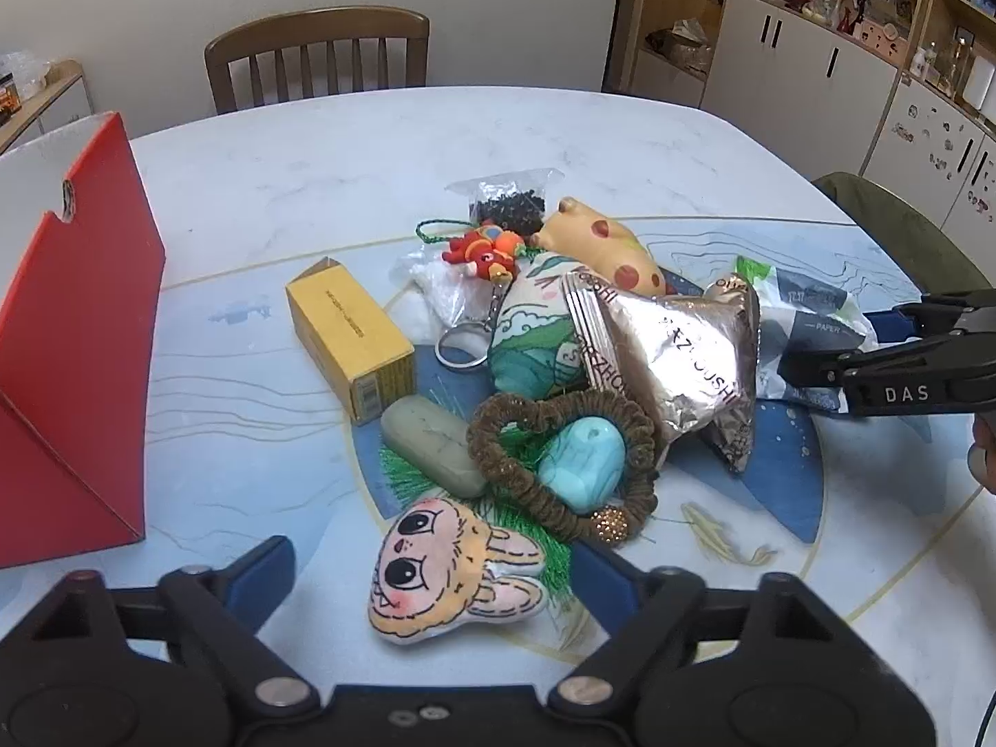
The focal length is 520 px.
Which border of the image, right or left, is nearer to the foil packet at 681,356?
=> right
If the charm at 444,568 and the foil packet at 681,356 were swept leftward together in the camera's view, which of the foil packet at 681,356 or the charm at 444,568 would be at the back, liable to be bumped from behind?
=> the foil packet
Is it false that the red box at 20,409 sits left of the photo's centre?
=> no
